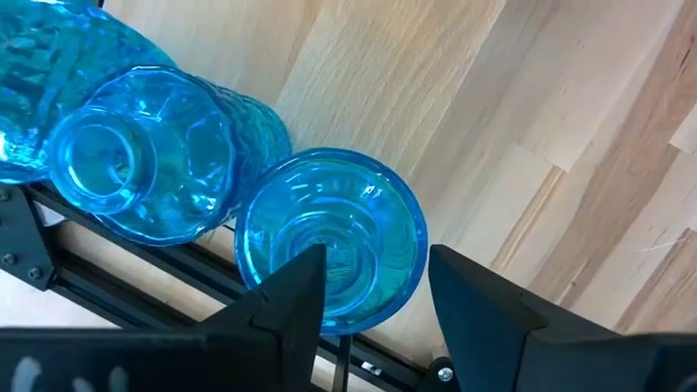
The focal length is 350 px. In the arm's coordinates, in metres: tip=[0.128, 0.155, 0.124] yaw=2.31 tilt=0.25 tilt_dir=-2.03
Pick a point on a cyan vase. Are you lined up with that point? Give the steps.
Cyan vase: pixel (331, 237)
Where the gripper would land: (383, 256)
Error right in the picture: about -0.017 m
Error up in the picture: about 0.006 m
Picture right, in the arm's axes = (cos(yaw), sin(yaw)) = (cos(2.31), sin(2.31)) = (-0.674, 0.739)
Picture up, in the arm's axes = (-sin(yaw), cos(yaw)) = (-0.739, -0.674)
Move = error right * picture right + error up * picture up = -0.017 * (-0.674, 0.739) + 0.006 * (-0.739, -0.674) = (0.007, -0.017) m
Goal = tip + move = (0.128, 0.155) + (0.007, -0.017) = (0.135, 0.138) m
Length of the move = sqrt(0.007^2 + (-0.017)^2) = 0.018 m
Lined up (within 0.02 m)? 0.018 < 0.02, so yes
